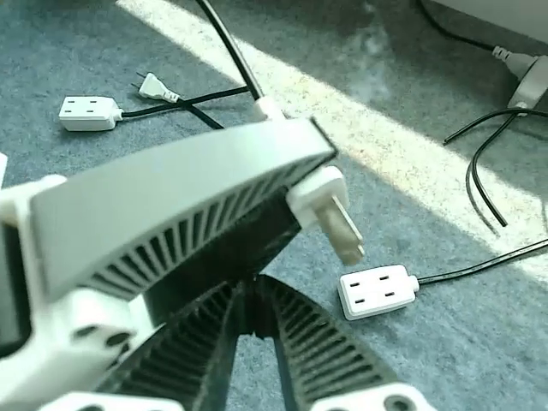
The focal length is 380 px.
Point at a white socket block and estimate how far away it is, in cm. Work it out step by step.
Position in the image: (377, 292)
Edges: (340, 299), (417, 282)
Size in the image = sqrt((417 - 340)^2 + (299 - 282)^2) = 79 px
True size ≈ 5.9 cm
Distance = focal length * true size / size in the image = 380 * 5.9 / 79 = 28.4 cm
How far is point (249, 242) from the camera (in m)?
0.122
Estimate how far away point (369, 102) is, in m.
0.374
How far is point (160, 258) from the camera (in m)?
0.089
